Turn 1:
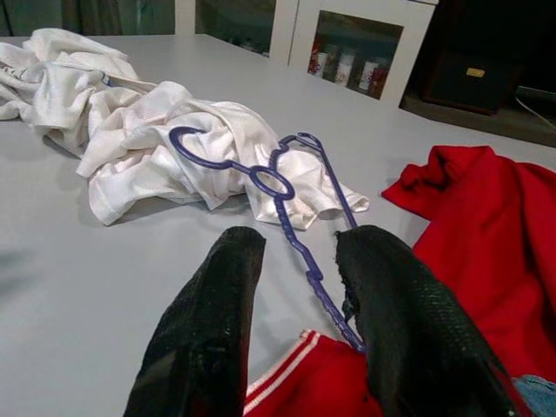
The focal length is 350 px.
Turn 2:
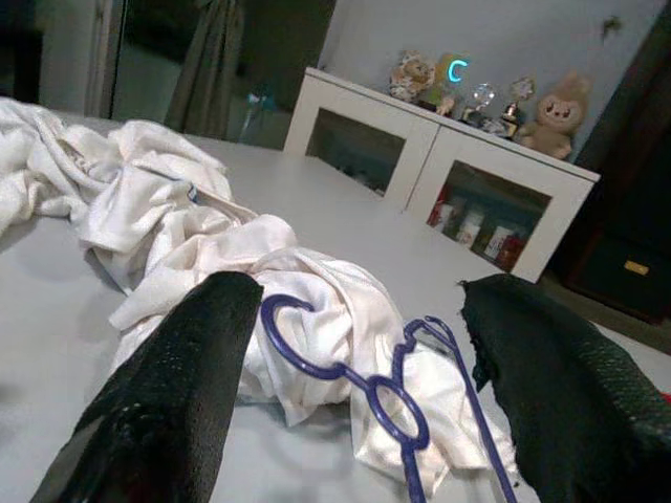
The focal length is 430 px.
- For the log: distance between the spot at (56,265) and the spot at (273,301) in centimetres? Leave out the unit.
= 19.1
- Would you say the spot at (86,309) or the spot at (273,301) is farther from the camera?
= spot at (86,309)
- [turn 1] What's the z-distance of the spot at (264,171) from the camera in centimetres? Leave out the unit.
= 31.6
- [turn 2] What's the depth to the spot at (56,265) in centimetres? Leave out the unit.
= 30.9
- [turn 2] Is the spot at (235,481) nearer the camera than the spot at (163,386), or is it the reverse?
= spot at (163,386)
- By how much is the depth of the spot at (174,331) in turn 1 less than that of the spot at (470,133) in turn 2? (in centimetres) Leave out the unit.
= 100.0
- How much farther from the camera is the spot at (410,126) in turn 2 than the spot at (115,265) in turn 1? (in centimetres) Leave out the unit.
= 85.2
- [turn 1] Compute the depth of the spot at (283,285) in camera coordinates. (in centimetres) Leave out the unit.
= 26.5
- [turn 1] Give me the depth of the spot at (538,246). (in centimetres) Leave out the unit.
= 29.6
